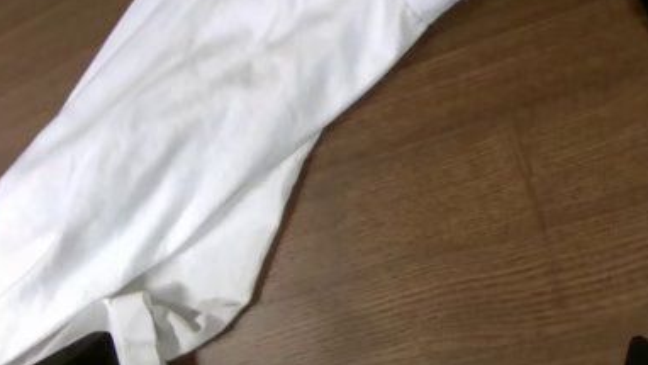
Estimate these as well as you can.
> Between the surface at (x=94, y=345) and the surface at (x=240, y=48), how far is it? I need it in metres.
0.244 m
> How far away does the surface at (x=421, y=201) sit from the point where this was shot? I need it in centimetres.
28.2 cm
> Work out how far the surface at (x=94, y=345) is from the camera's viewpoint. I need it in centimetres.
9.2 cm
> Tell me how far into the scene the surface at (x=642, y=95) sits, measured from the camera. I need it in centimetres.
24.3 cm
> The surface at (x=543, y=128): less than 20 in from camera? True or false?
True
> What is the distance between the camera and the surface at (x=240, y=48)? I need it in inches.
12.4 in
